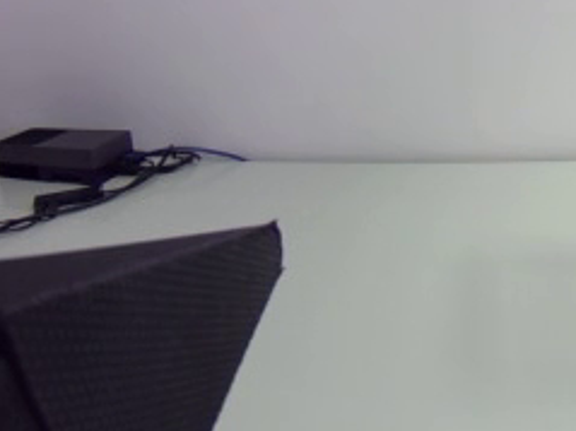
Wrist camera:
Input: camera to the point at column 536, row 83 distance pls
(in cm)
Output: Around 69.5 centimeters.
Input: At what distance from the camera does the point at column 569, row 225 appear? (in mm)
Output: Around 530 millimeters.
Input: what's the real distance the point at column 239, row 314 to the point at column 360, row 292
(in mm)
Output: approx 388 millimeters
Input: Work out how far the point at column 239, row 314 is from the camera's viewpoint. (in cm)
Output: It's 9.6 centimeters away.
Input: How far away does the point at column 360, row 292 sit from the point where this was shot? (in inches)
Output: Depth: 18.7 inches.
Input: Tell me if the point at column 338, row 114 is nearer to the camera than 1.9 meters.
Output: yes
